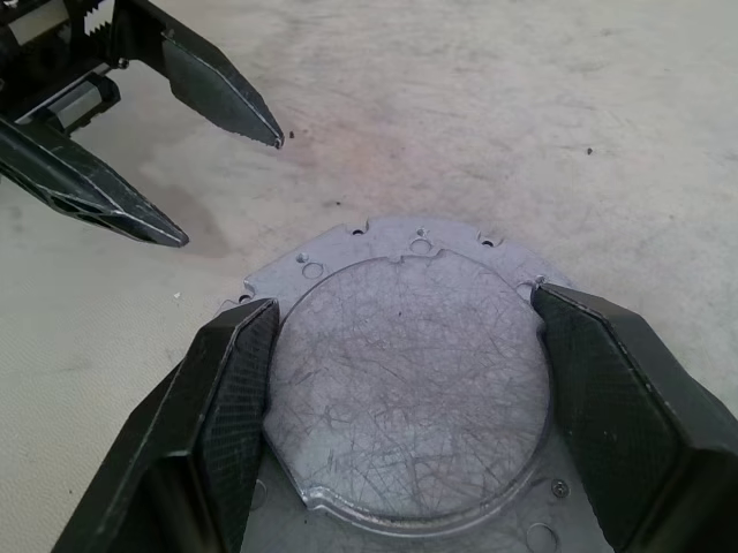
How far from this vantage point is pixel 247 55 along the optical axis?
228mm

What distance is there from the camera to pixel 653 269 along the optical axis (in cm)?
14.0

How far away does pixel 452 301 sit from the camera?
101mm

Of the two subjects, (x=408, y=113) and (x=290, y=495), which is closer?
(x=290, y=495)

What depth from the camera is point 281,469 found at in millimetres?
83

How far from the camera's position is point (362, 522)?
0.076 metres

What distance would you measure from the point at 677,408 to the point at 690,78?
0.205 m

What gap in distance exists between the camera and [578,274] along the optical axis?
14.2cm

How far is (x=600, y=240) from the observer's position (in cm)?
14.9

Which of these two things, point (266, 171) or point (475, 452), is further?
point (266, 171)

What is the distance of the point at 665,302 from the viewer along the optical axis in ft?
0.436

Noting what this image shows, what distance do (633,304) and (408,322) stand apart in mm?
79

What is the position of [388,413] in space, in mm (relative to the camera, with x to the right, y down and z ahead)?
(5, 26, 86)

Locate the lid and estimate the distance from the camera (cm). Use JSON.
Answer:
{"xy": [405, 391], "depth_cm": 8.9}

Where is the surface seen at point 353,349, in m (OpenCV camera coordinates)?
(-0.002, 0.015, 0.095)

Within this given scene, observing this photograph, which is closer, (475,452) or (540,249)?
(475,452)

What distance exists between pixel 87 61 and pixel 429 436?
173 mm

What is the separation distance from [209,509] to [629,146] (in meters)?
0.187
